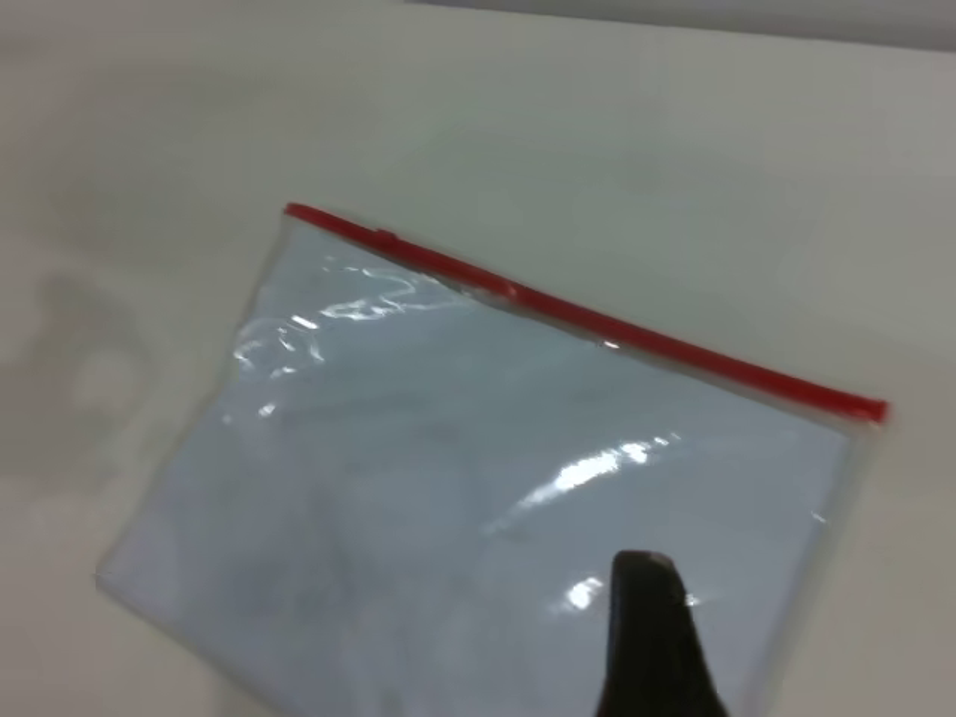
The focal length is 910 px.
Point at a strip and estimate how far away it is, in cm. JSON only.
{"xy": [855, 407], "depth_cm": 35.2}
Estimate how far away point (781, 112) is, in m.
0.42
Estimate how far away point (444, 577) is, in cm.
37.1
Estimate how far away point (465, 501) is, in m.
0.38
